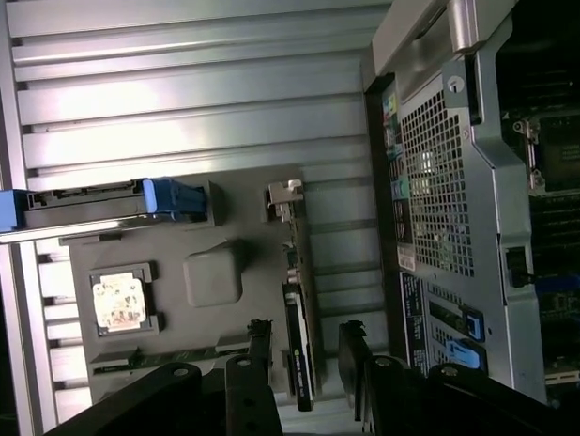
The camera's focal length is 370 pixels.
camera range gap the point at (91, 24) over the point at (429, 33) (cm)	11
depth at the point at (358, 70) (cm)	34
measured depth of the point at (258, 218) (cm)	34
